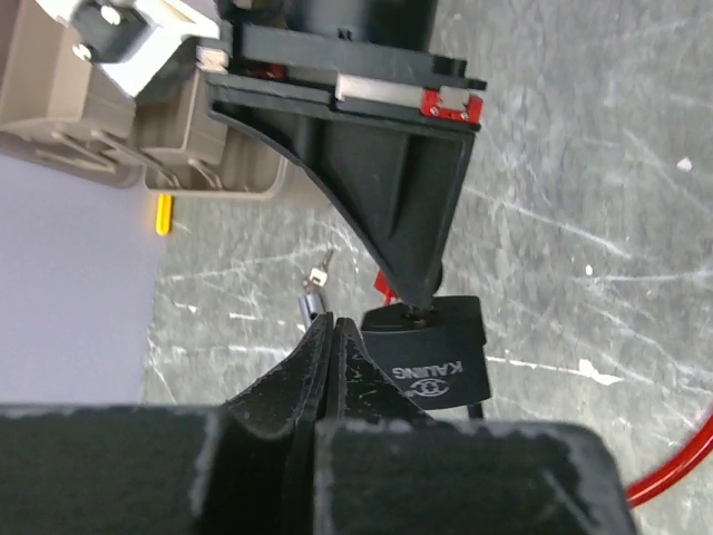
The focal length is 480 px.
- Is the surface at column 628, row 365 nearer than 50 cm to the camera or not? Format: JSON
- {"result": true}
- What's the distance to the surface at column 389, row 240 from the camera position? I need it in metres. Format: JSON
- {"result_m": 0.204}
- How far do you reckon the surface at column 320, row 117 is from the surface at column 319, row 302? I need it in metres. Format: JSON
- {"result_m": 0.367}
